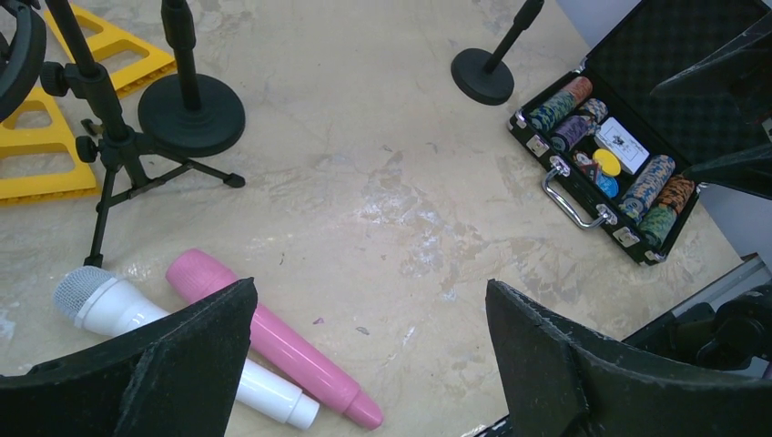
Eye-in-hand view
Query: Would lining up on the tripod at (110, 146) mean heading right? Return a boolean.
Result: false
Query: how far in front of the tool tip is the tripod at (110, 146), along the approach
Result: roughly 170 millimeters
